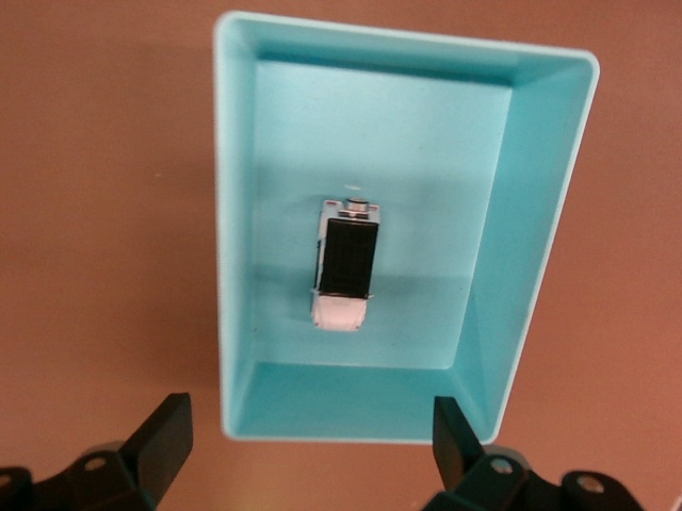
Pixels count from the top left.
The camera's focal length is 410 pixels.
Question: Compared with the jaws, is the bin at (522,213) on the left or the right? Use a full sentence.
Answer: To line up with the bin at (522,213), the gripper must shift right.

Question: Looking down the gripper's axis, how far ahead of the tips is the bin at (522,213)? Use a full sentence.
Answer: In the pointing direction, the distance still to close between the jaws and the bin at (522,213) is 177 millimetres.

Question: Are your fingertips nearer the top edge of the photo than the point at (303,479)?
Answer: Yes.

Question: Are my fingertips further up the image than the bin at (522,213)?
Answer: No.

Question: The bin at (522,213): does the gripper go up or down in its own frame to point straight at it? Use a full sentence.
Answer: In gripper coordinates, the vertical direction toward the bin at (522,213) is up.

